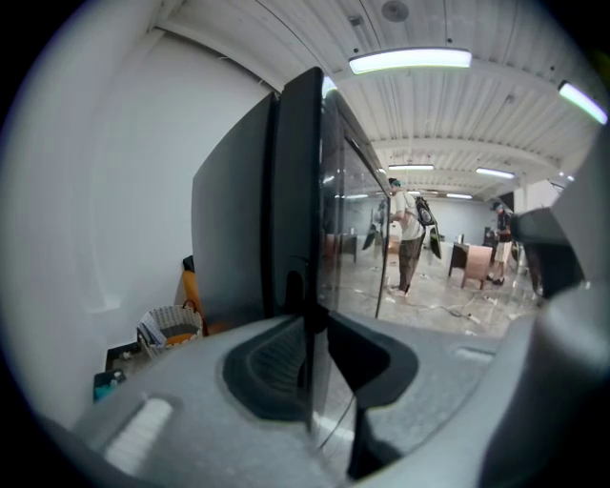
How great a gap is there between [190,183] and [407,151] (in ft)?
13.63

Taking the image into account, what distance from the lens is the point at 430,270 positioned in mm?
2677

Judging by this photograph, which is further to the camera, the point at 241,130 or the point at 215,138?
the point at 215,138

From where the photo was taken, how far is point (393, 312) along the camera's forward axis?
132.7cm

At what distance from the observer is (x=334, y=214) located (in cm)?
11.2

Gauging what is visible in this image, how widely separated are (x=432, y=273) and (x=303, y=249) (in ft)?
11.88

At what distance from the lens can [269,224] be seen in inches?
4.44

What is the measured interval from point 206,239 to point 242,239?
10.9cm

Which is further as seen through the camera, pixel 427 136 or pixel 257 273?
pixel 427 136

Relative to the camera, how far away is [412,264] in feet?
5.20

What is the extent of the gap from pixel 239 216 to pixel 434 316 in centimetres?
192.3

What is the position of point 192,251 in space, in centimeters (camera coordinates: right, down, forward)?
(-97.3, 7.5, 99.7)

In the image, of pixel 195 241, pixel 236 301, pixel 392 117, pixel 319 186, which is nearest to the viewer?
pixel 319 186

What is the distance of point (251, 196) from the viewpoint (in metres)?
0.12

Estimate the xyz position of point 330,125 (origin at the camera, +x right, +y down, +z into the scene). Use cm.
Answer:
(1.7, -9.9, 10.2)

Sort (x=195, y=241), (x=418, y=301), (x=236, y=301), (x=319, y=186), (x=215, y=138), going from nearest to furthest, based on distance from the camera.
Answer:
(x=319, y=186)
(x=236, y=301)
(x=195, y=241)
(x=215, y=138)
(x=418, y=301)

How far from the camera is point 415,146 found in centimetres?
220.1

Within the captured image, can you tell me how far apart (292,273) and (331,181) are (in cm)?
7.7

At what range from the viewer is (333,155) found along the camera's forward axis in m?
0.11

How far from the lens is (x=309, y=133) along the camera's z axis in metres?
0.10

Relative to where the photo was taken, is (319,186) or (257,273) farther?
(257,273)

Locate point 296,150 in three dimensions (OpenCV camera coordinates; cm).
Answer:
(-1.0, -7.1, 10.0)

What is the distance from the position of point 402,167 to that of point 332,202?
4.11 m
